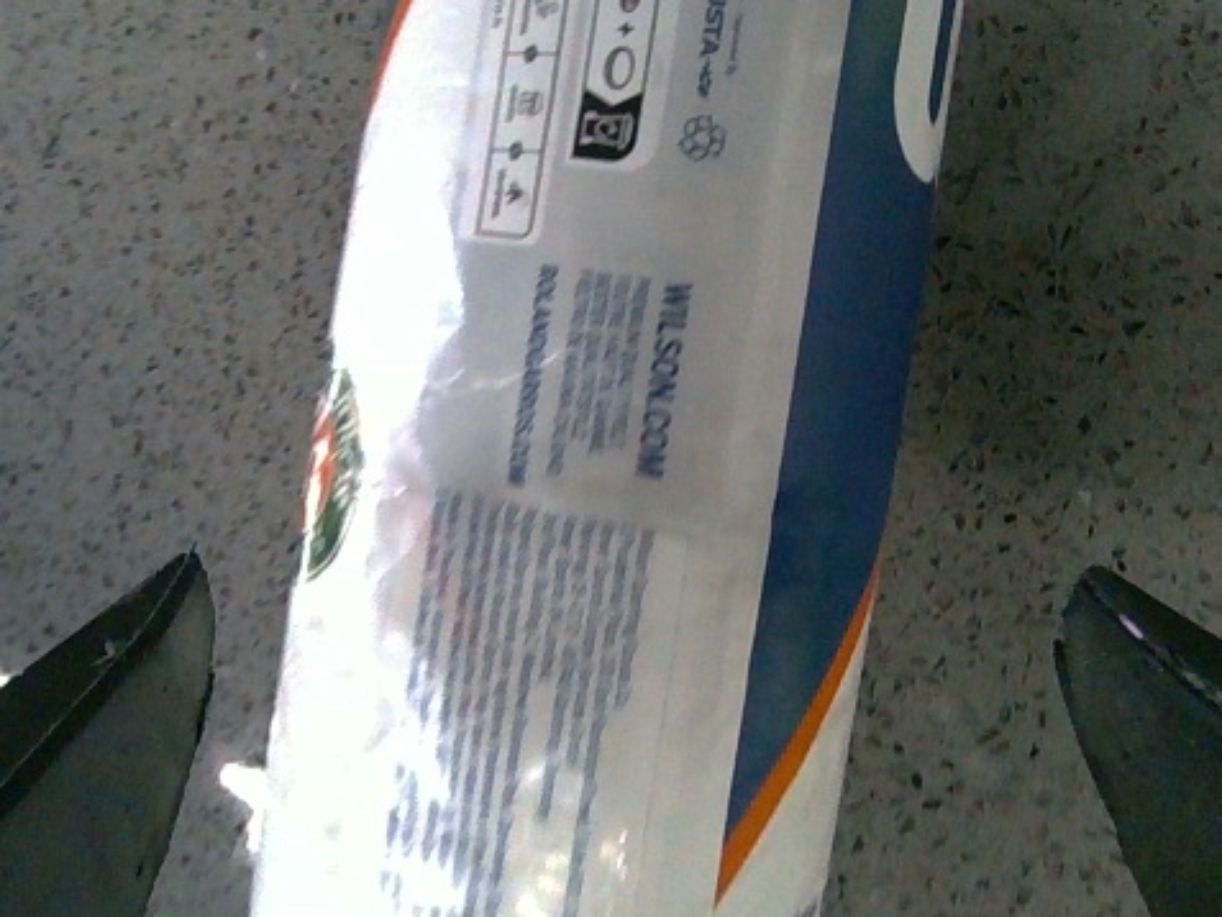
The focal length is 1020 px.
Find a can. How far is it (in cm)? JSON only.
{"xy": [631, 277], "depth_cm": 9.8}
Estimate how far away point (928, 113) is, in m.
0.108
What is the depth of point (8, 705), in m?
0.076
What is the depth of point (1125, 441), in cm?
14.9
